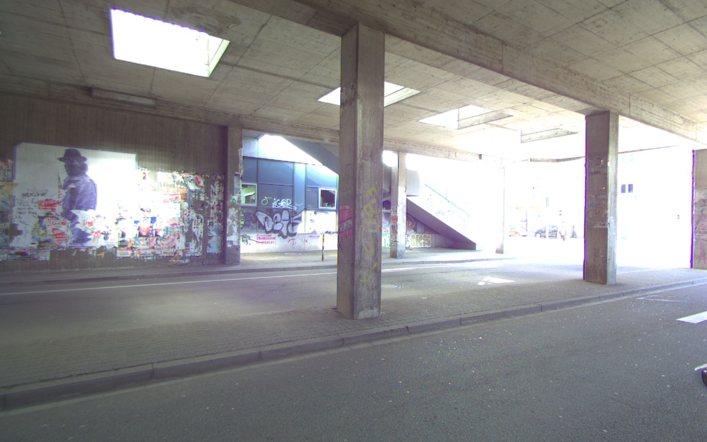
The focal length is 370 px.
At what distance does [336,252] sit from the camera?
5.55m

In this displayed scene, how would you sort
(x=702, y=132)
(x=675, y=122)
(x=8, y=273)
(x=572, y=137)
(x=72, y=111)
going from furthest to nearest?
1. (x=572, y=137)
2. (x=702, y=132)
3. (x=675, y=122)
4. (x=72, y=111)
5. (x=8, y=273)

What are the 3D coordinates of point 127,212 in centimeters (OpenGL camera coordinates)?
(-668, 25, -1093)

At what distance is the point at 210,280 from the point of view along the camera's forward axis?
29.4 feet

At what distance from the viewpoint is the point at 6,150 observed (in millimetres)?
9537

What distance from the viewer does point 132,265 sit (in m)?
11.0

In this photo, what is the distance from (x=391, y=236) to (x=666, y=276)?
915 centimetres

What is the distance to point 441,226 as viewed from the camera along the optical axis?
21.0 meters

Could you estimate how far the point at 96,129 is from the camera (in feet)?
34.6

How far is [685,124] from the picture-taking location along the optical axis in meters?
11.5

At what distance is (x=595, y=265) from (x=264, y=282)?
805 centimetres

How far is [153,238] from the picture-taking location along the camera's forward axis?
11.3m

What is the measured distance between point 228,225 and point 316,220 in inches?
243

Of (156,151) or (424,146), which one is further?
(424,146)

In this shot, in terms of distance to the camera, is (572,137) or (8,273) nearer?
(8,273)

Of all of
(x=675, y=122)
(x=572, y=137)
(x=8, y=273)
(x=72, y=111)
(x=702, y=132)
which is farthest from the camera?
(x=572, y=137)

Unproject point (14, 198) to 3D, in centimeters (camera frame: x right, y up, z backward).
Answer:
(-883, 56, -966)

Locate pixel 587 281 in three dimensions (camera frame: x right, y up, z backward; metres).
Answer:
(5.47, -1.36, -8.65)

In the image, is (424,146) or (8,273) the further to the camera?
(424,146)

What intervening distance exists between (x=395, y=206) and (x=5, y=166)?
12.5 m

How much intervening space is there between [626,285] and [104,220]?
1361 centimetres

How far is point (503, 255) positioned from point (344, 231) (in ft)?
48.4

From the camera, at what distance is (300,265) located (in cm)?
1246
